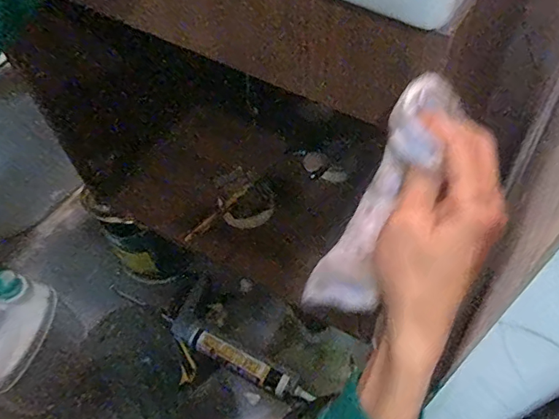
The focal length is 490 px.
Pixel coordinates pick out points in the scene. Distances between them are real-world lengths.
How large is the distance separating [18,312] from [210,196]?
35.5 cm

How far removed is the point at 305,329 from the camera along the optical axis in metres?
0.91

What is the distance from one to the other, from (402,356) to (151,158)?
2.240 feet

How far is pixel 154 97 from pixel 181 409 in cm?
54.2

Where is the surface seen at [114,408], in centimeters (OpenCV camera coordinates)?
(-28.6, 34.8, 89.0)

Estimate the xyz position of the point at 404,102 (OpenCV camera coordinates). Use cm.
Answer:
(7.2, -6.2, 27.7)

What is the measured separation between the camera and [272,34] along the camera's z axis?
80.0 cm

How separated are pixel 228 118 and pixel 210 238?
23.2cm

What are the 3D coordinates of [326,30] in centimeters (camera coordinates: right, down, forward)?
(7.8, -29.4, 80.3)

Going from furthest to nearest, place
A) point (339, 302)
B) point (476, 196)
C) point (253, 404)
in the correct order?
point (253, 404)
point (339, 302)
point (476, 196)

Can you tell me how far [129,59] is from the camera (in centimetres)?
75.9

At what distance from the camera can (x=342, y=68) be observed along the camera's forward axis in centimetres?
84.6

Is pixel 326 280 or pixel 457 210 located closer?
pixel 457 210

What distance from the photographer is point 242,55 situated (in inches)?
32.32

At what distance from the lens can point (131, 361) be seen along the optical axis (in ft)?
3.01

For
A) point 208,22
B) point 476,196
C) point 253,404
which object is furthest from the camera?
point 253,404

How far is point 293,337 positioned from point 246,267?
0.529 feet

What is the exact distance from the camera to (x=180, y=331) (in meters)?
0.94

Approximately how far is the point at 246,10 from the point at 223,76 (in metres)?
0.12

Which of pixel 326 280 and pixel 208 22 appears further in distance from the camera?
pixel 208 22

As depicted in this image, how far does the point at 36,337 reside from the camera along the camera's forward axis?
81.5 cm

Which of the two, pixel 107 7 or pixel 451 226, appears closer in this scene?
pixel 451 226

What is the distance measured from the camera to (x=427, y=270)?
269mm
